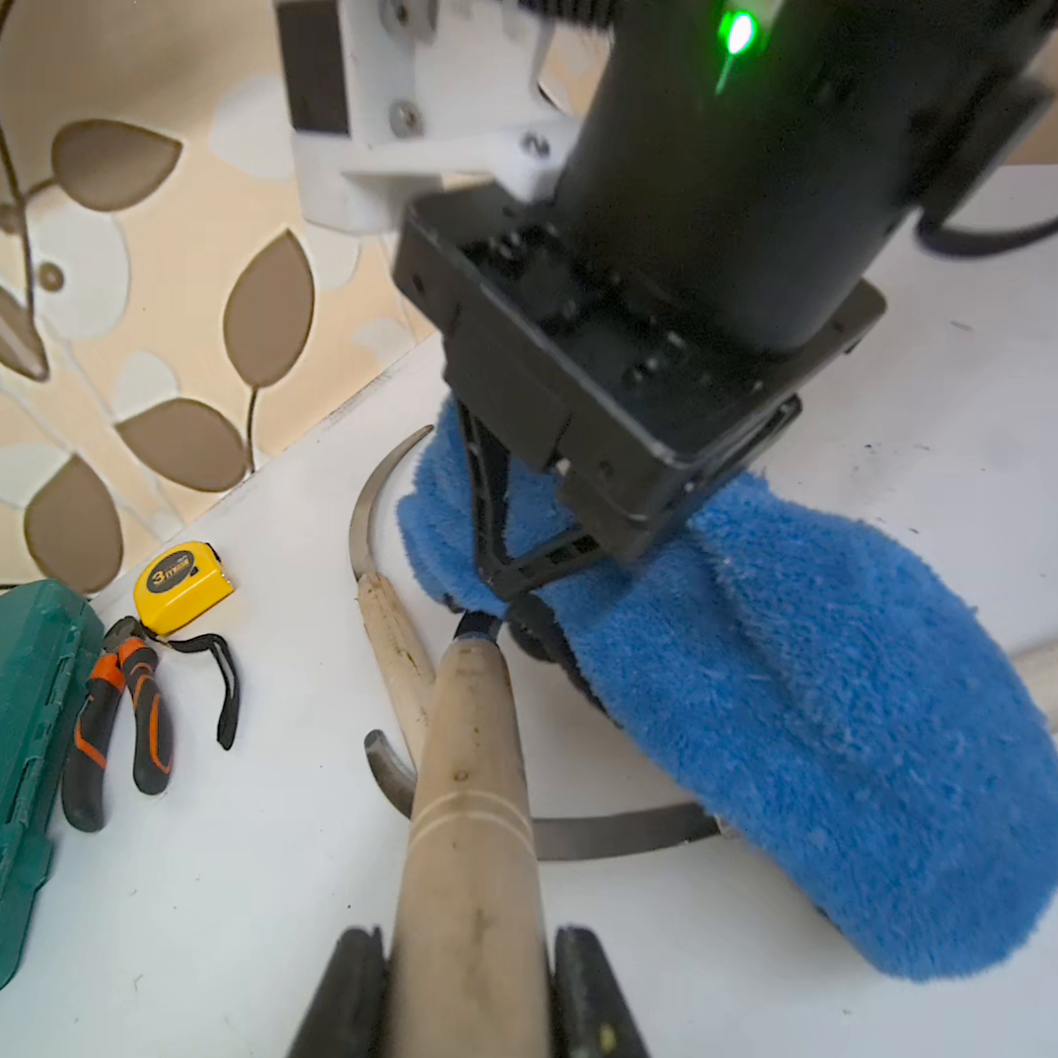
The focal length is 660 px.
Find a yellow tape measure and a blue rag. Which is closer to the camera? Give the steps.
Yellow tape measure: pixel (185, 585), depth ≈ 41.9 cm
Blue rag: pixel (783, 655), depth ≈ 14.4 cm
Compare the depths: 14.4 < 41.9
Answer: blue rag
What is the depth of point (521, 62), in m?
0.155
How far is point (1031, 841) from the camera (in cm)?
13.4
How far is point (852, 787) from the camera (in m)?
0.143
